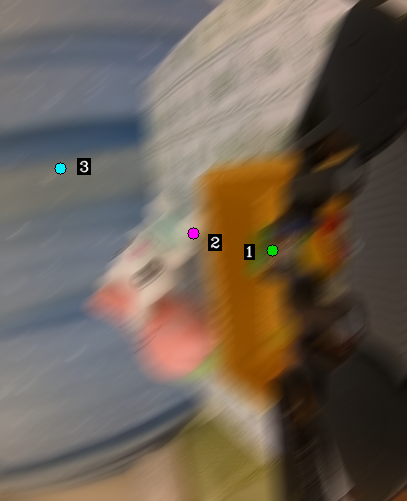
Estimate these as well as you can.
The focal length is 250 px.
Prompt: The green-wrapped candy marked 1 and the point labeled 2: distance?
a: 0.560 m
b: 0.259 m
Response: b: 0.259 m

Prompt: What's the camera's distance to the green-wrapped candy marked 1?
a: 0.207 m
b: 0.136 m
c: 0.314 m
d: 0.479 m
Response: b: 0.136 m

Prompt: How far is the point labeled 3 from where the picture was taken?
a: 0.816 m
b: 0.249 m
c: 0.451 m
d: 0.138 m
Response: c: 0.451 m

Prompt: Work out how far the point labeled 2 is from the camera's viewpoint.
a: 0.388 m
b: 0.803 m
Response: a: 0.388 m

